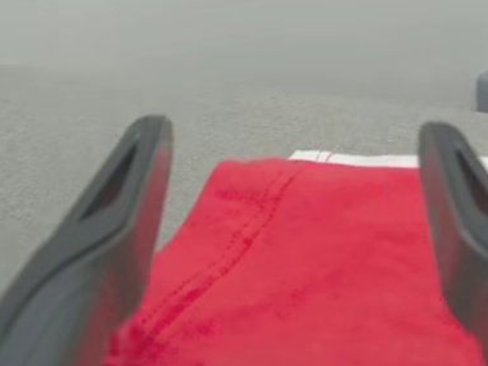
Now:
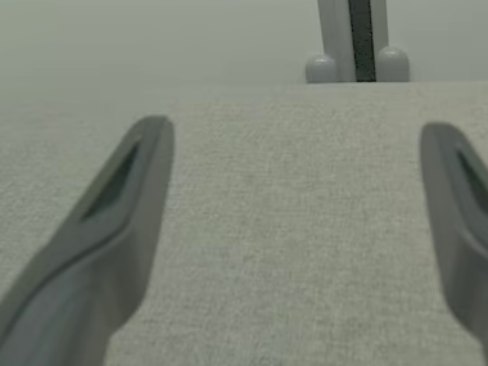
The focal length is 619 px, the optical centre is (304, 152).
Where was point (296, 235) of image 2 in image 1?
hidden
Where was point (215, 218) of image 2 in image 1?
hidden
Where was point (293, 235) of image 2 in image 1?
hidden
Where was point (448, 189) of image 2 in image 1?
on the gripper
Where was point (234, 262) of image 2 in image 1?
hidden
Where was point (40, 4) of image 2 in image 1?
out of view
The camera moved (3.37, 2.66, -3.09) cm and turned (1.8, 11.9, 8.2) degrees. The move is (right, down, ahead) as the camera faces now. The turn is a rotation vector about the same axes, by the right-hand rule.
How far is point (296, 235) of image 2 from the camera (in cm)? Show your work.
Same point in image 1: hidden, so can't triangulate
Depth by eye ≈ 27.4 cm
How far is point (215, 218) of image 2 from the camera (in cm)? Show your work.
Same point in image 1: hidden, so can't triangulate
Depth by eye ≈ 29.3 cm
